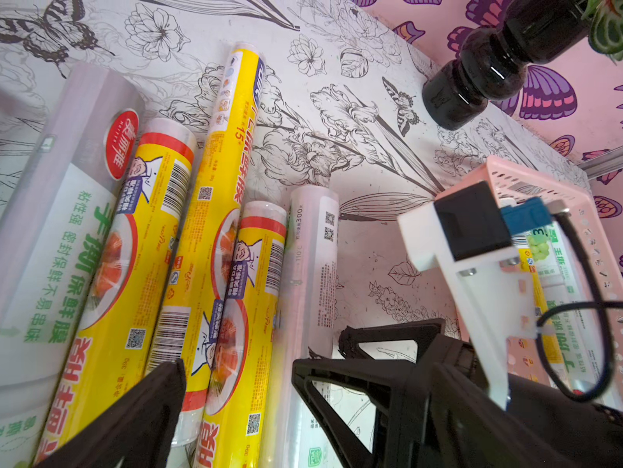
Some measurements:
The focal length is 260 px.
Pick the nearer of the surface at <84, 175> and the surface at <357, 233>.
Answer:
the surface at <84, 175>
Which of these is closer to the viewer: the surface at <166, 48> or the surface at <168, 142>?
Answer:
the surface at <168, 142>
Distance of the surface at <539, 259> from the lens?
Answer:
about 36.1 centimeters
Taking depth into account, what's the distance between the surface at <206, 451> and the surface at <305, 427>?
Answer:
about 6.0 centimeters
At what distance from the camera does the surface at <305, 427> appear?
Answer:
about 17.1 centimeters
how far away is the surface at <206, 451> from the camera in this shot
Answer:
about 15.5 centimeters
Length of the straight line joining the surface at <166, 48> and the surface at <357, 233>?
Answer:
about 26.2 centimeters
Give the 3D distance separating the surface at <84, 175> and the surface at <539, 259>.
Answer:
about 49.9 centimeters
